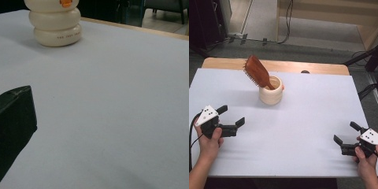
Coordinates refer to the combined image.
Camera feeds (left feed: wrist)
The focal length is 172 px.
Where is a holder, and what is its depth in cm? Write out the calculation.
Position in the image: (56, 23)
Edges: (31, 23), (79, 23)
Apparent span = 79 - 31 = 48 px
Real span: about 9.2 cm
Depth = focal length * real span / apparent span = 172 * 9.2 / 48 = 33.0 cm
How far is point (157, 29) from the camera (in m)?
2.811
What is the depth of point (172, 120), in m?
0.185
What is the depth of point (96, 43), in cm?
37.0
